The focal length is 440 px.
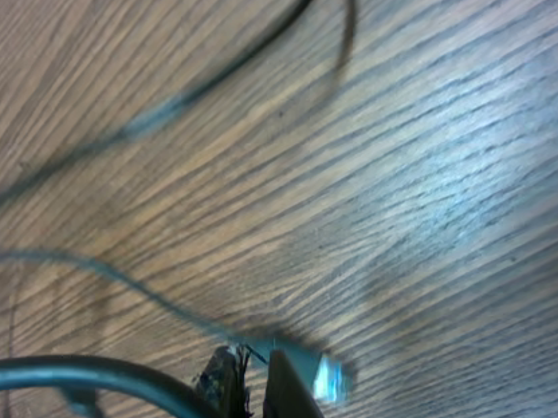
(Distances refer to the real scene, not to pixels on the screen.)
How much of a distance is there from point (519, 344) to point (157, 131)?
0.556ft

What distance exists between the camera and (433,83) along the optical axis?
0.149 m

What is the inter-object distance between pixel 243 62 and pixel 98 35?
3.71 inches

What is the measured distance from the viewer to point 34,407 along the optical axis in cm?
25.3

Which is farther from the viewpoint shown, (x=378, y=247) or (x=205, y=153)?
(x=205, y=153)

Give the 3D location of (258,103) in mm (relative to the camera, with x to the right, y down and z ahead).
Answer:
(-9, -44, 181)

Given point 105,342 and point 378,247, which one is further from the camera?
point 105,342

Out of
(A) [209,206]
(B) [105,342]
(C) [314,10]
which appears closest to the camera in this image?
(C) [314,10]

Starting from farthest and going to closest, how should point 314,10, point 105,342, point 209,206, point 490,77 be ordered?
point 105,342, point 209,206, point 314,10, point 490,77

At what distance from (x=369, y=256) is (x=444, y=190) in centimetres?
3.5

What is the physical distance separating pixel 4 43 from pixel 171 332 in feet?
0.691

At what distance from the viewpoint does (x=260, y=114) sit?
180mm

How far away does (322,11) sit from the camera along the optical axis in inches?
6.59

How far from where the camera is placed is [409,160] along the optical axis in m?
0.153

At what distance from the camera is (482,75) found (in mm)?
143

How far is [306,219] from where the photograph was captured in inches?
6.74

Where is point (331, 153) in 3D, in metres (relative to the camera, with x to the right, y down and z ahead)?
(0.020, -0.021, 0.166)

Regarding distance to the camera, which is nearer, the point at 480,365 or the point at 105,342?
the point at 480,365

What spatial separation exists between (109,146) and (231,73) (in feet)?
0.261

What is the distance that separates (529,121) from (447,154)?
25mm

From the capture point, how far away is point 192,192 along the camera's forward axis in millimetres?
197

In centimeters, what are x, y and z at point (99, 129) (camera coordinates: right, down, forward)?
(-9.4, -4.2, 22.4)

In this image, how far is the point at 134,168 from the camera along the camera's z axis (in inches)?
8.38
